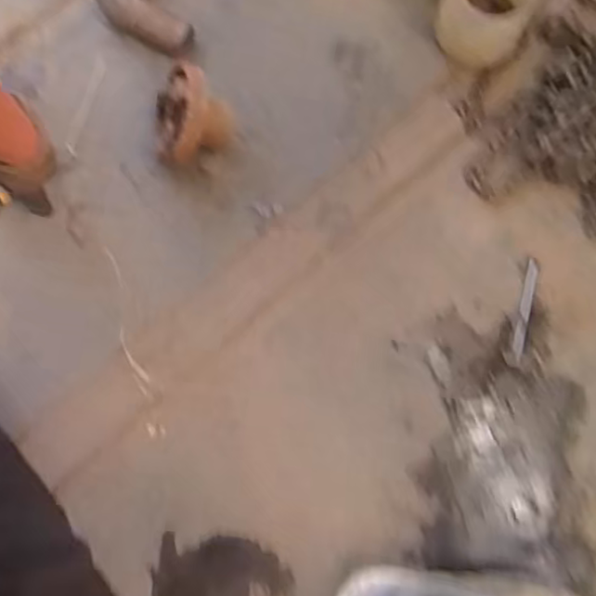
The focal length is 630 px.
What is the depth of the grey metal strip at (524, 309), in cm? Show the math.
Edges: (535, 258), (514, 359)
Actual size ~ 12.9 cm
Apparent size = sqrt((535 - 514)**2 + (359 - 258)**2) = 103 px
Depth = focal length * actual size / apparent size = 630 * 12.9 / 103 = 78.9 cm
